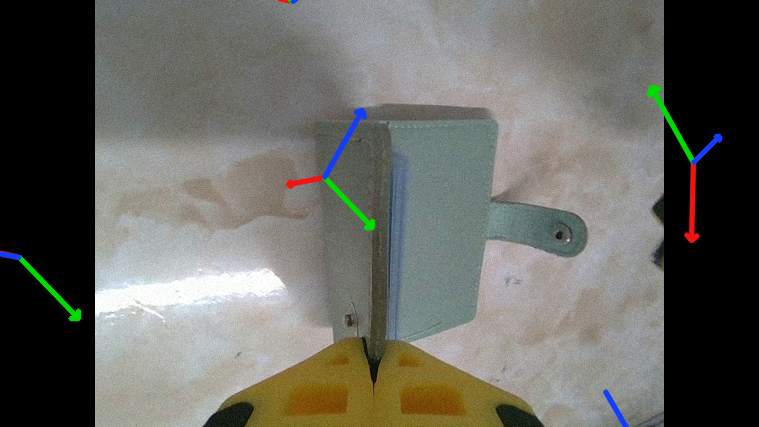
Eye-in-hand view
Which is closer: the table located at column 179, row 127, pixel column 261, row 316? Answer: table located at column 179, row 127
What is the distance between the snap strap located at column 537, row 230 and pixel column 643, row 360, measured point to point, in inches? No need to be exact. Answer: 10
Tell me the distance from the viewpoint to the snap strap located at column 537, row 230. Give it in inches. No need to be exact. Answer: 8
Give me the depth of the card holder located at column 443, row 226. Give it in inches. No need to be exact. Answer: 7
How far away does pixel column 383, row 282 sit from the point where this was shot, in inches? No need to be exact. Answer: 3
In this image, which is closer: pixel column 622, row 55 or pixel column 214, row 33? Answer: pixel column 214, row 33
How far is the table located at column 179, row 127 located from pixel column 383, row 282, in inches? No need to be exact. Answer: 3
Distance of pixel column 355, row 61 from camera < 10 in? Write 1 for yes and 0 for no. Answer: 1
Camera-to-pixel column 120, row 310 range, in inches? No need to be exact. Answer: 5
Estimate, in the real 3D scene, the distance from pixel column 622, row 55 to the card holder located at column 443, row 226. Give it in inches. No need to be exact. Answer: 5
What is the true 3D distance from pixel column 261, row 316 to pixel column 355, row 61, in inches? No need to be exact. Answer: 4
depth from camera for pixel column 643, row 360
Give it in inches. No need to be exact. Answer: 14
